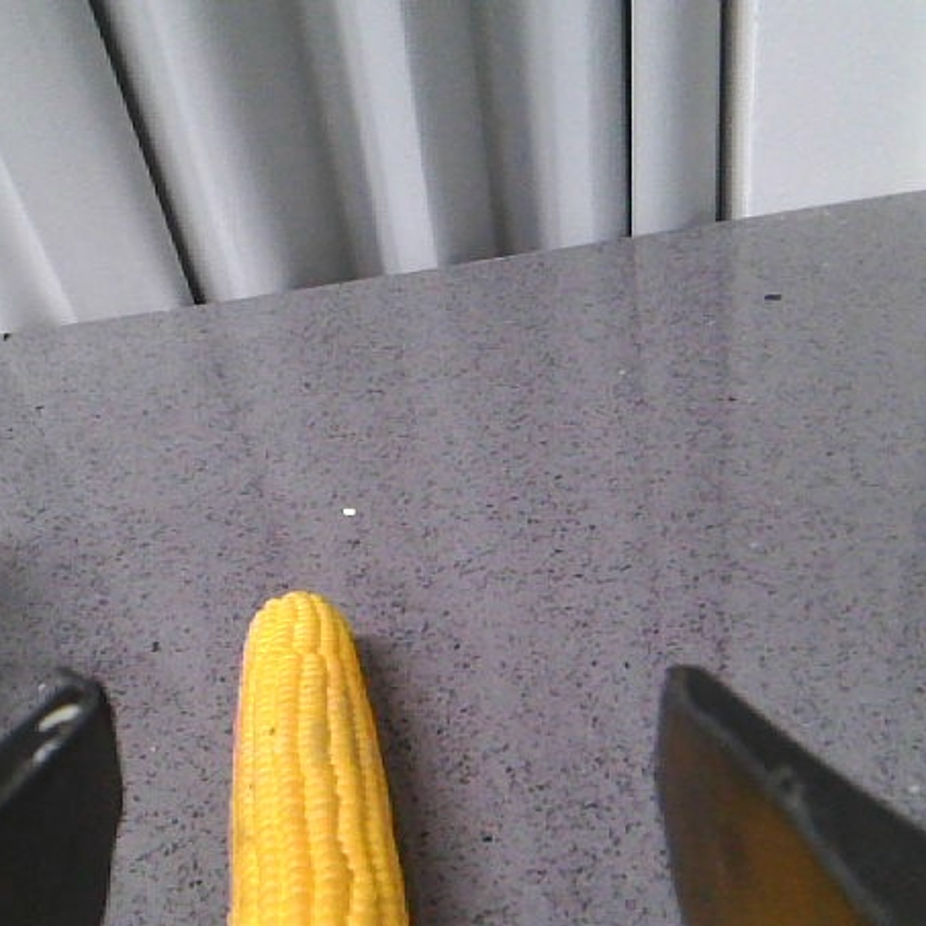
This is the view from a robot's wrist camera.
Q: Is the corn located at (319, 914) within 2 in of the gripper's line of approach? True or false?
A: false
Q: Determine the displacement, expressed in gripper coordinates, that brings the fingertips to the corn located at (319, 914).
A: left: 0.6 in / down: 5.1 in / forward: 4.1 in
